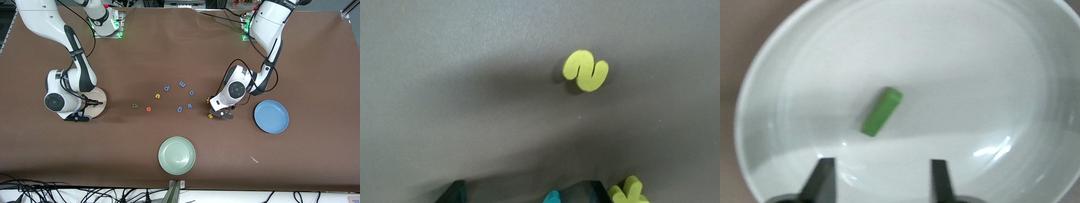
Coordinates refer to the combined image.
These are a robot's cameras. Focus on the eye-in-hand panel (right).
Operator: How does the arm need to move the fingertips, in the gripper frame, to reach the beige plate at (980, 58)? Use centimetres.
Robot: right by 5.1, up by 5.0 and forward by 4.1
